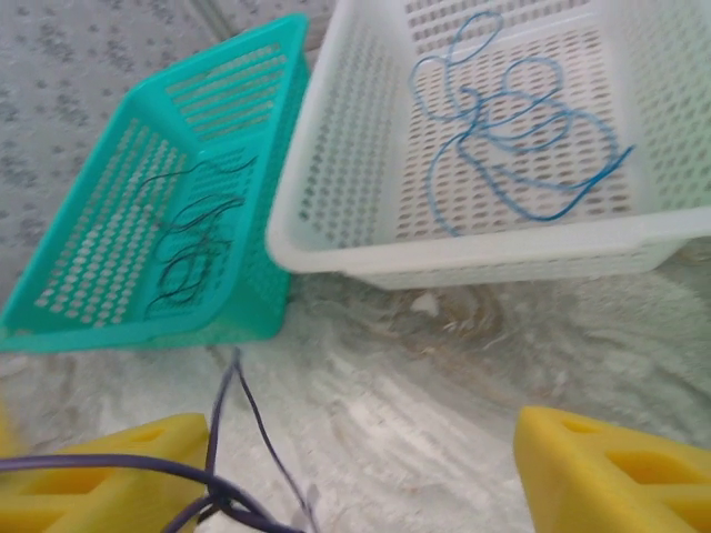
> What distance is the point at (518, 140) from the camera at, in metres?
0.360 metres
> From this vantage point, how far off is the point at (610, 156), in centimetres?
31.6 centimetres
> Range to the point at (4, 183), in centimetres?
57.6 centimetres
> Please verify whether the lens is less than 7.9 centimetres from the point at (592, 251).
no
